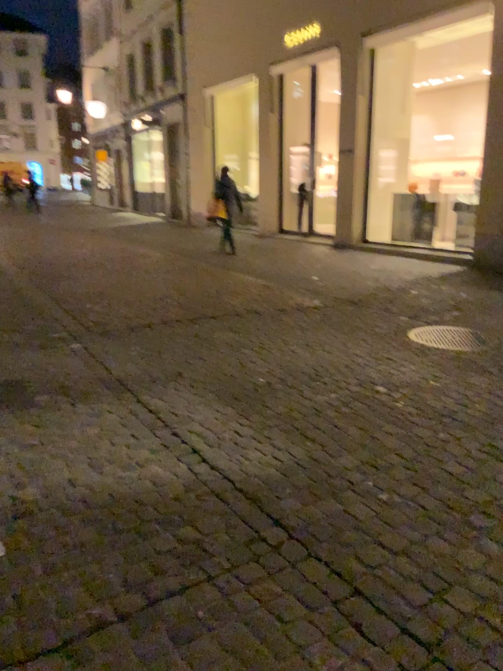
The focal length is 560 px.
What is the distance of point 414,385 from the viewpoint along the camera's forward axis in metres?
3.51

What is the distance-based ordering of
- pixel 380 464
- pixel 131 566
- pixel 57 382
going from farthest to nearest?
pixel 57 382 → pixel 380 464 → pixel 131 566

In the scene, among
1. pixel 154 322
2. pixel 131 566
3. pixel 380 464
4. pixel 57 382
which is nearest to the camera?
pixel 131 566

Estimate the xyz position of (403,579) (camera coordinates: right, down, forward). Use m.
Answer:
(0.50, 0.82, 1.84)

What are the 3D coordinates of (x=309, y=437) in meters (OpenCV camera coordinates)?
(0.30, 0.56, 2.83)

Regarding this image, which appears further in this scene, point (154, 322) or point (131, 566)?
point (154, 322)

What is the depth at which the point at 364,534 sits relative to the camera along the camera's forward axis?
6.76ft

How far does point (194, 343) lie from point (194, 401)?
1.14 m

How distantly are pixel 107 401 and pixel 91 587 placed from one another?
5.33 ft

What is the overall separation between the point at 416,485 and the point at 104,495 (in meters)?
1.31

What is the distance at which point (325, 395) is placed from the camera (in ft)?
11.0

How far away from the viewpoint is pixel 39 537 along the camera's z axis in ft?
6.64

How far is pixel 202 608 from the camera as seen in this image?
1.70m

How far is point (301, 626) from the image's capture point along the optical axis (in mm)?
1639

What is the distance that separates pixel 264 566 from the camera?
190 cm

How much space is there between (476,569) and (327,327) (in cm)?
312

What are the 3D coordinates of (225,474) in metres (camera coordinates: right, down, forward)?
(-0.11, 0.66, 2.51)

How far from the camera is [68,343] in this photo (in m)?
4.40

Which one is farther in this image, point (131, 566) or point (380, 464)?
point (380, 464)

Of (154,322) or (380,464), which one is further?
(154,322)

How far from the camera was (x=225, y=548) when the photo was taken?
1994 millimetres

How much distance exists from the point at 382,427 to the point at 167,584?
4.96ft

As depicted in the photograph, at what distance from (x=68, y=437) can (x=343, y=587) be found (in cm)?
164
